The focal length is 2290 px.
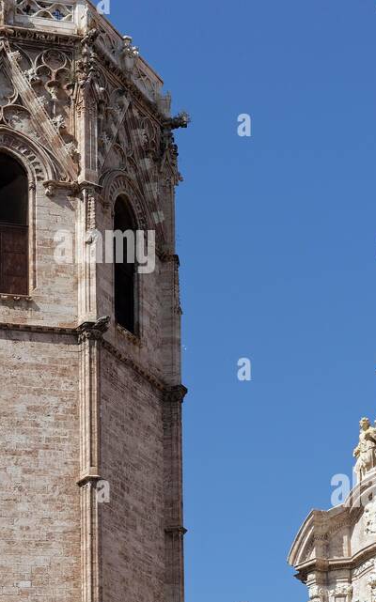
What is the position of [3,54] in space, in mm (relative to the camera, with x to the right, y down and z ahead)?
(-3471, -4648, 42853)

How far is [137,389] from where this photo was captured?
4378cm

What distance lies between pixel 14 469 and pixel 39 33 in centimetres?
847

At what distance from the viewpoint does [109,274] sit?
1699 inches

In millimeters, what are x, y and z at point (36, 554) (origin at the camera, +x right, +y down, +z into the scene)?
(-2675, 4474, 40228)

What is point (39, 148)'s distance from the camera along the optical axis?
42.7 meters

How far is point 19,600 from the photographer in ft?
131

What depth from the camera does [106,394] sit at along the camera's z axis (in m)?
42.1

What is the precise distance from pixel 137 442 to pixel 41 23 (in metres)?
8.17

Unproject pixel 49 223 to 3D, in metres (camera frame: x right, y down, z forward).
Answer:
(-2.58, -1.45, 42.40)

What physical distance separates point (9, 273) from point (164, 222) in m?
5.17

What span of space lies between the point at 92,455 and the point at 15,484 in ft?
4.97

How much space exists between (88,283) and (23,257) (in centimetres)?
131

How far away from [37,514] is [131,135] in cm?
860

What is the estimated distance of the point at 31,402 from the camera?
41.2 metres

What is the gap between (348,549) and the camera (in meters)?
42.7

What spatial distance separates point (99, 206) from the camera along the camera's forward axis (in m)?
43.0

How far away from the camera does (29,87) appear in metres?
42.9
